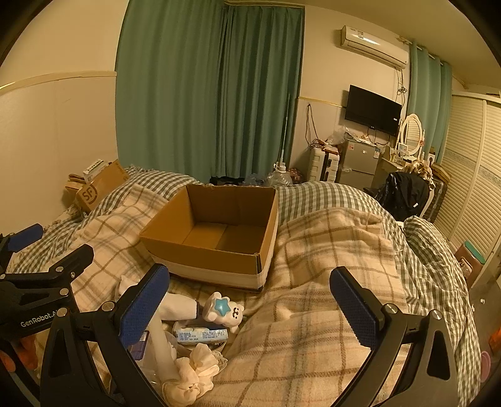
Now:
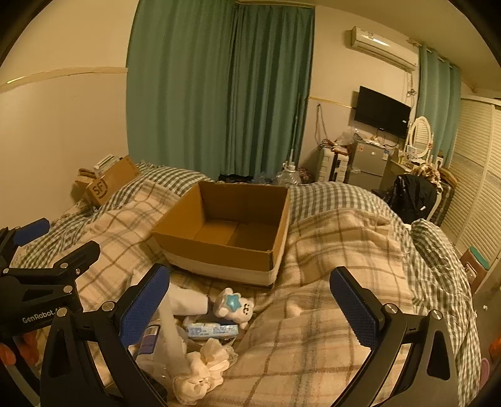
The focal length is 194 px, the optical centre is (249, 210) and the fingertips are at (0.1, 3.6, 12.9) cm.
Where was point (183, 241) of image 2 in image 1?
[171, 245]
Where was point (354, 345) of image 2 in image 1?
[346, 348]
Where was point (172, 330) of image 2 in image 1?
[160, 336]
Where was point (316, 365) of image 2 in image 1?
[306, 369]
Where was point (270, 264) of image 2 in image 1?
[257, 266]
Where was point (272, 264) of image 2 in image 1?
[261, 267]
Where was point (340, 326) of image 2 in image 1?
[330, 329]
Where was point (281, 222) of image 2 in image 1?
[269, 223]
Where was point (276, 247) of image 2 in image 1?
[263, 249]
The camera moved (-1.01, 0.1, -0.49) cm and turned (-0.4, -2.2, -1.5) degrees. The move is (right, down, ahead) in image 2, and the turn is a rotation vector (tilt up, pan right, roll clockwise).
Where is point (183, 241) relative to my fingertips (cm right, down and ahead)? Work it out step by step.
Same point in image 1: (171, 245)
Lens distortion: small
With the camera's turn undone = (171, 245) rotated by (0.4, 2.2, 1.5) degrees = (179, 241)
Disparity in x = 179 − 183 = -4 px, too small to triangulate
Depth ≈ 29.9 cm
Right of the camera ≈ -10.8 cm
Down from the camera ≈ 5.1 cm
Offset = (right, down, depth) − fingertips = (-10.8, 5.1, 29.9) − (0.1, 3.6, 12.9) = (-10.9, 1.5, 17.0) cm
Would closing now pinch that exact spot? no
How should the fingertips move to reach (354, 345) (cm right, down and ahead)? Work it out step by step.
Same point in image 1: (346, 348)
Lens distortion: too large to triangulate
Depth ≈ 14.7 cm
Right of the camera ≈ 11.3 cm
Down from the camera ≈ 14.5 cm
Offset = (right, down, depth) − fingertips = (11.3, 14.5, 14.7) − (0.1, 3.6, 12.9) = (11.2, 10.9, 1.8) cm
Would closing now pinch that exact spot? no
